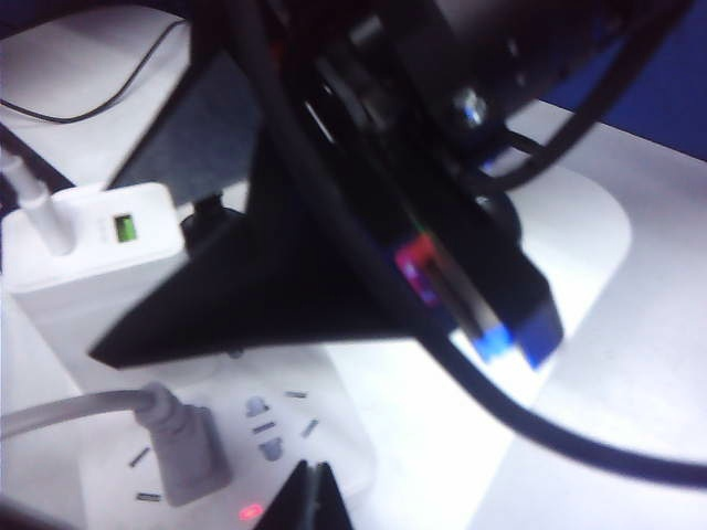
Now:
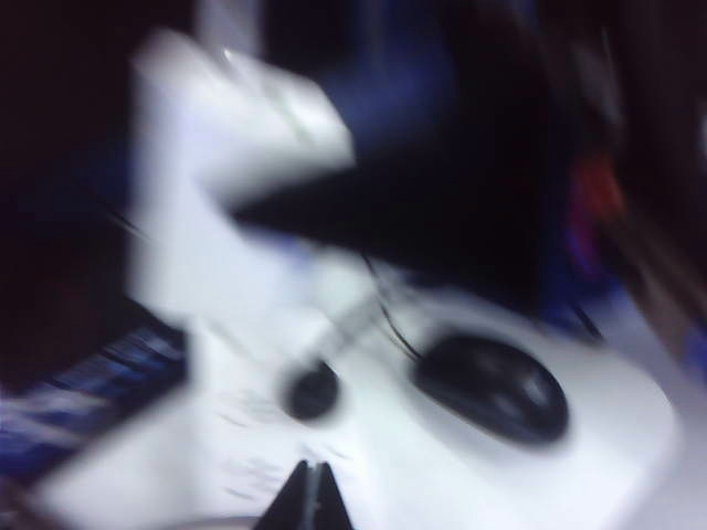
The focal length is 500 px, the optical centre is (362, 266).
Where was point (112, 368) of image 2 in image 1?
out of view
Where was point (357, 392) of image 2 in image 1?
hidden
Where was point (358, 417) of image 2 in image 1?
hidden
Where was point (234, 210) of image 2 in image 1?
moved
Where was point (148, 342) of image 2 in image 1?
out of view
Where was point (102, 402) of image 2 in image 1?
out of view
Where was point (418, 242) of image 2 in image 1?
moved
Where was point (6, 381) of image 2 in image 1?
out of view
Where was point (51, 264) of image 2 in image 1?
out of view
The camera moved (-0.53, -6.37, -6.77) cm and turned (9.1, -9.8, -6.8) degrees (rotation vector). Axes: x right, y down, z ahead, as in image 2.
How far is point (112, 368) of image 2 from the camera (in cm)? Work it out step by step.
In image 1: out of view, so can't triangulate
Depth ≈ 33.3 cm
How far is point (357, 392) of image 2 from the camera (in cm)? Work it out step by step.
In image 1: hidden, so can't triangulate
Depth ≈ 34.3 cm
